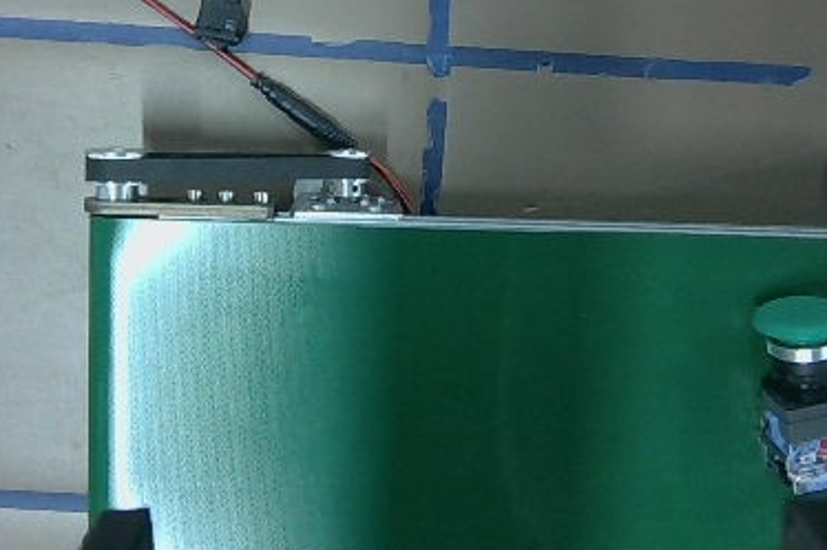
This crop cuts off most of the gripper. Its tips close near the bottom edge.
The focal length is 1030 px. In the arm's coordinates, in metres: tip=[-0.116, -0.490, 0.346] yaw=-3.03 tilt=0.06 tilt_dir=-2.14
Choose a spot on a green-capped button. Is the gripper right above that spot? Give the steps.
Green-capped button: at (799, 319)
Going straight down, the gripper lands at: (389, 251)
Gap right in the image ~ 0.173 m
Gap up in the image ~ -0.031 m
Image right, in the arm's axes = (cos(yaw), sin(yaw)) = (cos(-3.03), sin(-3.03)) = (-0.994, -0.111)
Image up, in the arm's axes = (-sin(yaw), cos(yaw)) = (0.111, -0.994)
Move = gap right * image right + gap up * image up = 0.173 * (-0.994, -0.111) + (-0.031) * (0.111, -0.994) = (-0.175, 0.012) m
New position = tip + move = (-0.116, -0.490) + (-0.175, 0.012) = (-0.291, -0.478) m
Length of the move = sqrt((-0.175)**2 + 0.012**2) = 0.175 m
Lined up (within 0.02 m)? 0.175 >= 0.02, so no
